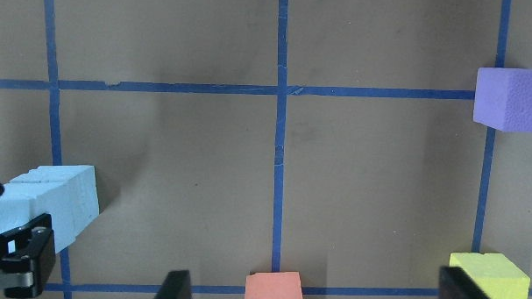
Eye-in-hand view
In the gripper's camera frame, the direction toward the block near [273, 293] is down.
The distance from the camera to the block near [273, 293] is 44.0cm.
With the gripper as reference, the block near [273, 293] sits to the left.
